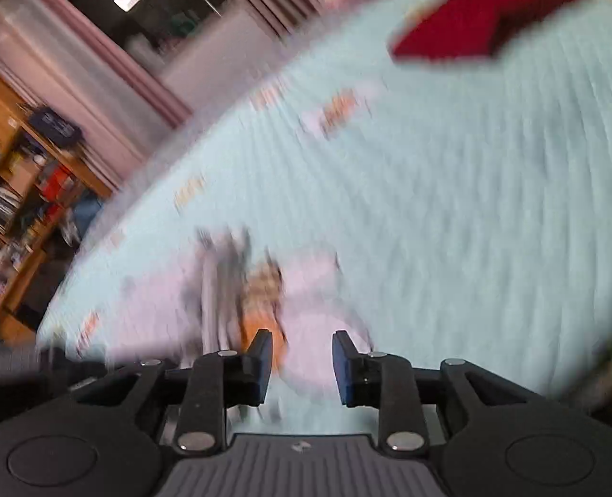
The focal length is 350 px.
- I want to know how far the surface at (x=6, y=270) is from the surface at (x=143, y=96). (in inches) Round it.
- 64 inches
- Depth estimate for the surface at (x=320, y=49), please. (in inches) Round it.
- 33 inches
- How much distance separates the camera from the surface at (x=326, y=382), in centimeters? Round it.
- 20 centimeters
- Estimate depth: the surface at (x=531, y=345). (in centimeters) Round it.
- 14 centimeters
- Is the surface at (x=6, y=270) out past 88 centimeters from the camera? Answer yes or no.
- yes
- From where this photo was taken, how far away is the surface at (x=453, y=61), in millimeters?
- 349 millimeters
